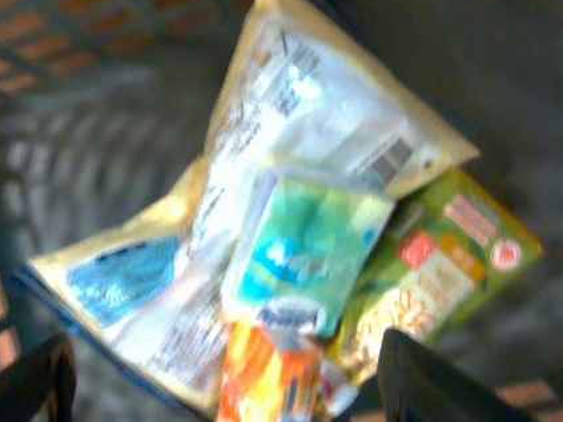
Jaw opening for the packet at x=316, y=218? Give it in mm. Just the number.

58

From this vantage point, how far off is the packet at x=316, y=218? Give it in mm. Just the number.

190

